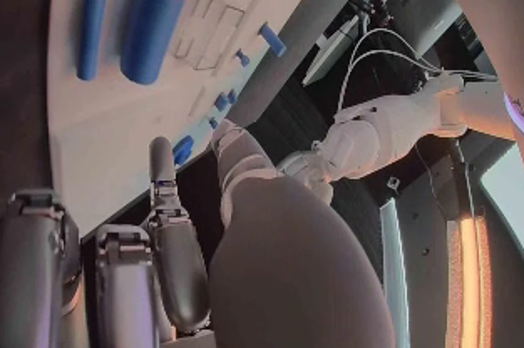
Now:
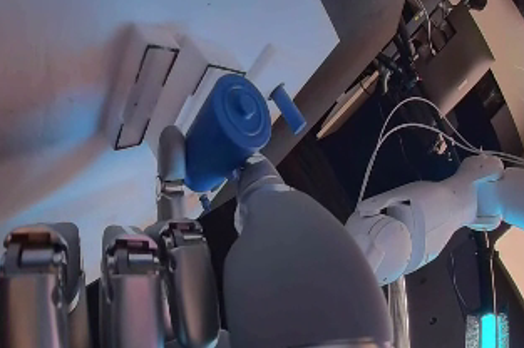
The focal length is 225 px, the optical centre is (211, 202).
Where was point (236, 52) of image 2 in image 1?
[237, 0]
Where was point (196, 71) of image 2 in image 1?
[221, 9]
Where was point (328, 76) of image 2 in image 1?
[304, 18]
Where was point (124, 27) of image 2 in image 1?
out of view
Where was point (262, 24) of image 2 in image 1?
out of view
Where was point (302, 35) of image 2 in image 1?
out of view
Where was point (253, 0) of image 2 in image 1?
out of view
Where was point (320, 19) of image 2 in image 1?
out of view
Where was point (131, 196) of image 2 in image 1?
[167, 107]
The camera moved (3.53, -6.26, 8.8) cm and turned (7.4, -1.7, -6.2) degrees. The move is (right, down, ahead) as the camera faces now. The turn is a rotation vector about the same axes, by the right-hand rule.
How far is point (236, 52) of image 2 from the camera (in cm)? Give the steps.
In image 1: (237, 0)
Lens distortion: too large to triangulate
Estimated depth ≈ 14.0 cm
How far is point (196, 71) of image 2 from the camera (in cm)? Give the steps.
In image 1: (221, 9)
Lens distortion: too large to triangulate
Estimated depth ≈ 10.4 cm
